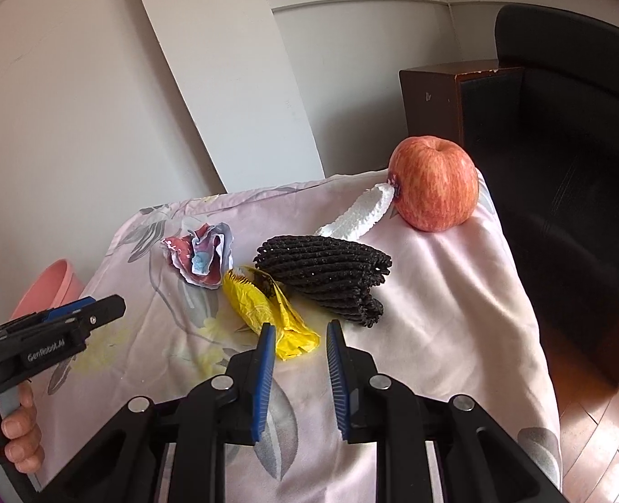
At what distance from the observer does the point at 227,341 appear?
20.2 centimetres

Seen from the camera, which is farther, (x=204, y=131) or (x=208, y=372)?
(x=204, y=131)

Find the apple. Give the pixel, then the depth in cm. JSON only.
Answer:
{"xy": [435, 184], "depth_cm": 19.0}

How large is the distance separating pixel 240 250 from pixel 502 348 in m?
0.248

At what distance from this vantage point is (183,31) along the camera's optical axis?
0.426m

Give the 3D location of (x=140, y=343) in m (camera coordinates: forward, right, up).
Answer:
(0.219, -0.160, -0.087)

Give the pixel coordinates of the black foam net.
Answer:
(326, 277)

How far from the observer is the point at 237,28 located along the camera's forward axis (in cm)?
47.5

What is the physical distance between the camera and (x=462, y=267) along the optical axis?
18.5 centimetres

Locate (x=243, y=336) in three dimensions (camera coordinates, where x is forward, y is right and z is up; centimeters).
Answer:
(20.2, -5.0, -6.5)

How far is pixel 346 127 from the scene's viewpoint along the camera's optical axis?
1.010 metres

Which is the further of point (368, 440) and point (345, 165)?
point (345, 165)

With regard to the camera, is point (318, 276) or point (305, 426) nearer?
point (305, 426)

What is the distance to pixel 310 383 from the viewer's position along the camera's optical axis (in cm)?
16.1

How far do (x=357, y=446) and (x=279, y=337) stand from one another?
0.276 ft

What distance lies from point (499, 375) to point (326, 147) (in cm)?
101.0

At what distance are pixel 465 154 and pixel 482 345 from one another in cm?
14.6

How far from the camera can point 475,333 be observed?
149 mm

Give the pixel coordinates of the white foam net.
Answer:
(360, 216)

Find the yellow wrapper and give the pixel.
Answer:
[269,315]

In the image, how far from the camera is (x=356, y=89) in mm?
938
